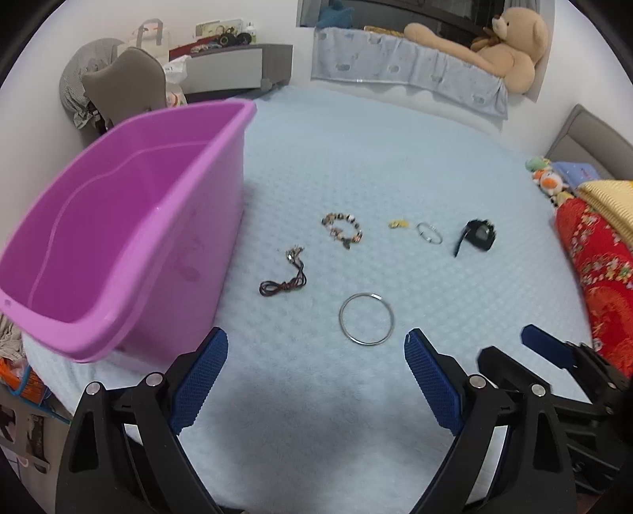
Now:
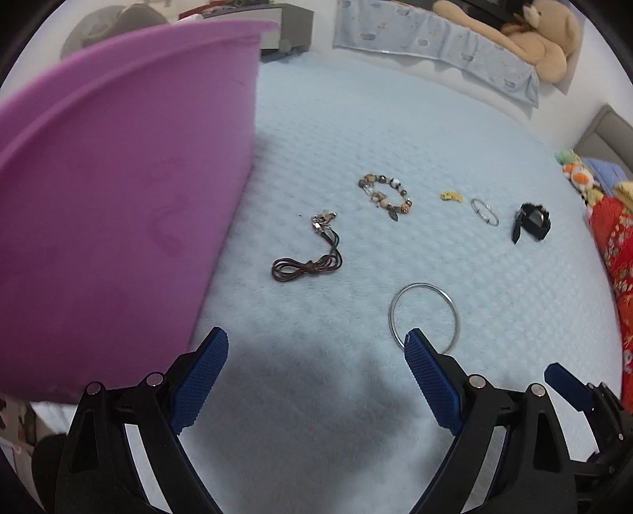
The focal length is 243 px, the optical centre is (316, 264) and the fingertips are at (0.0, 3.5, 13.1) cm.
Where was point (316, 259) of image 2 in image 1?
[288, 280]
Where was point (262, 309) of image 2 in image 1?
[254, 314]
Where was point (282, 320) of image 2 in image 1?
[267, 321]
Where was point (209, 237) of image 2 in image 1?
[216, 268]
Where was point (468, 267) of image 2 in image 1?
[406, 279]
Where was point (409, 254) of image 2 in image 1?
[356, 273]
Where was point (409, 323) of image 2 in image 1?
[354, 321]
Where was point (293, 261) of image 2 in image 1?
[273, 282]
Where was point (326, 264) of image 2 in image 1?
[295, 283]
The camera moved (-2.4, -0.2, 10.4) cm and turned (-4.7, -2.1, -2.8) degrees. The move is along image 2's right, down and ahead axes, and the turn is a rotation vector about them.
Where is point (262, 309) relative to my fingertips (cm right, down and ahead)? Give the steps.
Same point in image 1: (254, 314)
Lens distortion: too large to triangulate
Depth by eye ~ 18.5 cm
Right of the camera ~ -4.3 cm
Down from the camera ~ 3.5 cm
From the fingertips = (right, down, depth) - fingertips = (-4.3, 3.5, 18.5) - (0.0, 3.5, 13.1) = (-4.3, 0.0, 5.4) cm
Would closing now pinch that exact spot? no
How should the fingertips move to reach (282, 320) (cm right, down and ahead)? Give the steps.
Same point in image 1: (267, 321)
Lens distortion: small
Corrected for the turn = (267, 321) rotated by (4.7, 2.1, 2.8) degrees = (275, 298)
Parallax in y = 298 - 320 = -22 px
Pixels from centre = 298 - 264 = 34 px
Depth = (focal length * move down - pixels from centre * move ahead) / parallax = (243 * (-0.2) - 34 * 10.4) / (-22) = (-48.6 - 353.6) / (-22) = -402.2 / (-22) = 18.3 cm
Right of the camera ~ -2.6 cm
Down from the camera ~ 4.4 cm
From the fingertips = (right, down, depth) - fingertips = (-2.6, 4.4, 18.3) - (0.0, 3.5, 13.1) = (-2.6, 0.9, 5.2) cm
Would closing now pinch that exact spot? no
